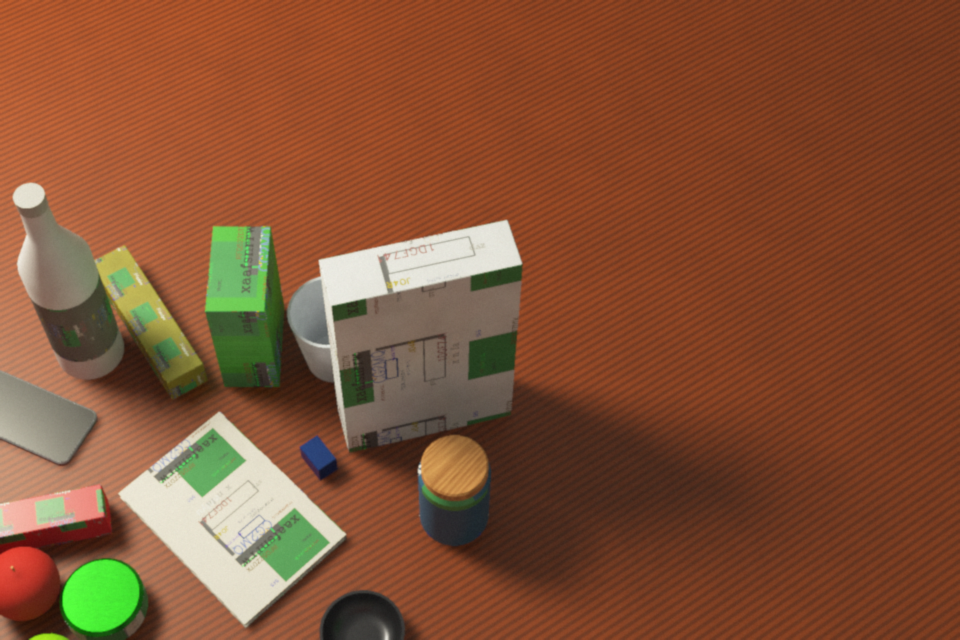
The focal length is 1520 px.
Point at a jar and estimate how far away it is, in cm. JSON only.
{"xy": [454, 490], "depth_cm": 151.3}
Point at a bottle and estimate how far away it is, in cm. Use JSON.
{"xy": [66, 290], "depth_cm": 156.0}
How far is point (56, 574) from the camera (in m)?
1.547
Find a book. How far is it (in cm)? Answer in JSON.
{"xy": [233, 518], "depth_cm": 161.7}
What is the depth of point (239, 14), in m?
2.002
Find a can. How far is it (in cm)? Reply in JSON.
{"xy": [104, 600], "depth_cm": 154.2}
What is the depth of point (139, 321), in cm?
170.9
